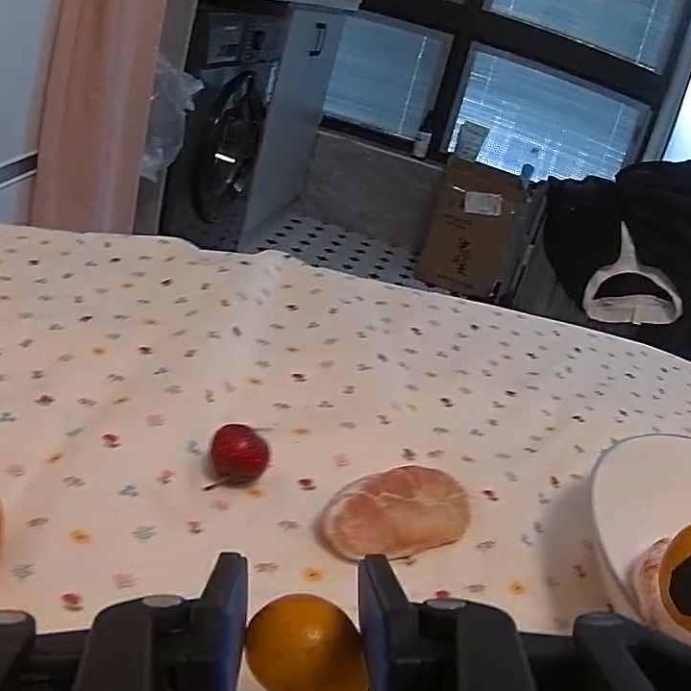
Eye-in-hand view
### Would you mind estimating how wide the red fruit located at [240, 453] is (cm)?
2.6 centimetres

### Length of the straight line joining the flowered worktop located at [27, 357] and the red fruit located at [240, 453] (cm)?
13.0 centimetres

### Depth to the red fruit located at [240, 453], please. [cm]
29.1 centimetres

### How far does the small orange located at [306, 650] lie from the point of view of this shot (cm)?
12.7 centimetres

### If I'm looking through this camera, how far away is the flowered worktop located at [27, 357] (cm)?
33.9 centimetres

